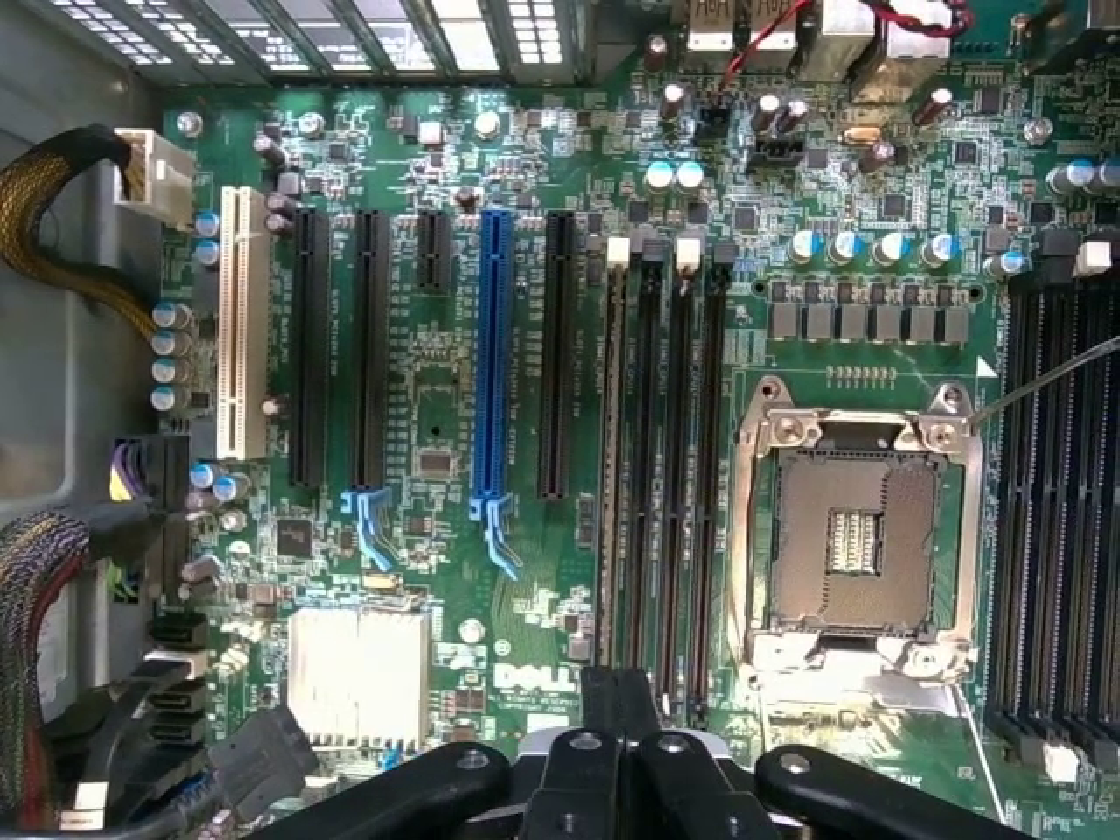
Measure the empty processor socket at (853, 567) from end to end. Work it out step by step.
True size: about 5.9 cm
Edge pixels: (849, 634), (861, 451)
Apparent size = sqrt((861 - 849)^2 + (634 - 451)^2) = 183 px
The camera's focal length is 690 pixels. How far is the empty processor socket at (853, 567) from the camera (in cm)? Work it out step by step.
Distance from the camera = focal length * true size / apparent size = 690 * 5.9 / 183 = 22.2 cm
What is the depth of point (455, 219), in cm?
22.5
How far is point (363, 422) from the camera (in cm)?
22.2
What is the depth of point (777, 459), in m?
0.218
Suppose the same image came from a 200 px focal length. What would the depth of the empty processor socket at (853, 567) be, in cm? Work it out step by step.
Distance from the camera = focal length * true size / apparent size = 200 * 5.9 / 183 = 6.4 cm
